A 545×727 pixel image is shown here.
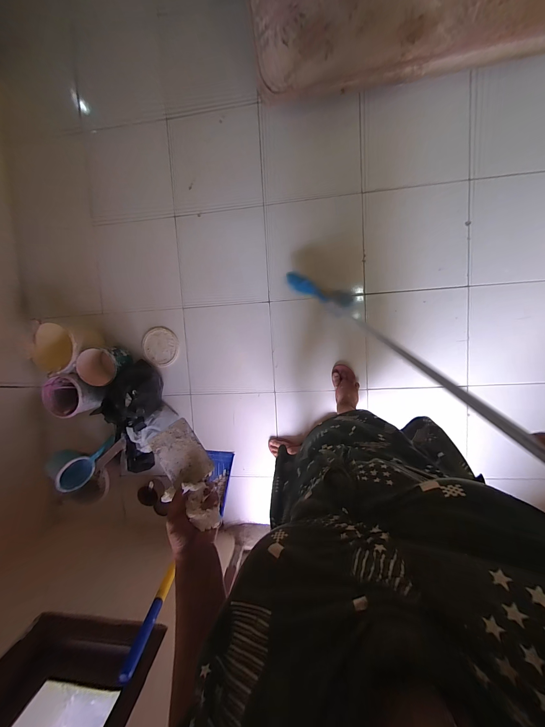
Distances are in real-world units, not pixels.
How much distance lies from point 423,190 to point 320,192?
38.7 centimetres

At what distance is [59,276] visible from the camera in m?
1.149

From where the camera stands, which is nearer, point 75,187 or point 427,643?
point 427,643

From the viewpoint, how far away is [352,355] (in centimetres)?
107.9

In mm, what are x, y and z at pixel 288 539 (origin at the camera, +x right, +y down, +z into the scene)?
(15, 167, 249)

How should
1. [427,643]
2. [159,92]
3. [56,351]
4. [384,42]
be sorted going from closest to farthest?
[427,643] → [384,42] → [56,351] → [159,92]

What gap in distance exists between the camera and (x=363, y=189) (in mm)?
1022

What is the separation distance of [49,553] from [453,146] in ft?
7.032

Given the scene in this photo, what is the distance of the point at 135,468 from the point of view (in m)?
1.178

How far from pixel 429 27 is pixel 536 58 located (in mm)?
420

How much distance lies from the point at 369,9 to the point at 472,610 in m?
1.330

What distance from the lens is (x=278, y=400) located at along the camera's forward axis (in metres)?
1.147

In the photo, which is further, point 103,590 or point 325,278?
point 103,590

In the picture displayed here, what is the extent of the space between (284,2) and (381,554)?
1.301m

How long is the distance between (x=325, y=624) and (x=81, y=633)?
1.159m

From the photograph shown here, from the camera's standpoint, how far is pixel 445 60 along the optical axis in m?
0.827

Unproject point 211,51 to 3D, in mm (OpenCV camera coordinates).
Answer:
(-268, -1361, 1143)

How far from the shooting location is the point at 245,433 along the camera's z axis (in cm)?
116.1

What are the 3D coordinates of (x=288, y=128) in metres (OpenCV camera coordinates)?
(0.059, -0.862, 0.962)

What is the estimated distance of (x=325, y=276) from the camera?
1033mm

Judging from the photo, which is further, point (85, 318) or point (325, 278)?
point (85, 318)

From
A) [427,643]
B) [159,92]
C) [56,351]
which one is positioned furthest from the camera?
[159,92]

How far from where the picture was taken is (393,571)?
0.191 meters
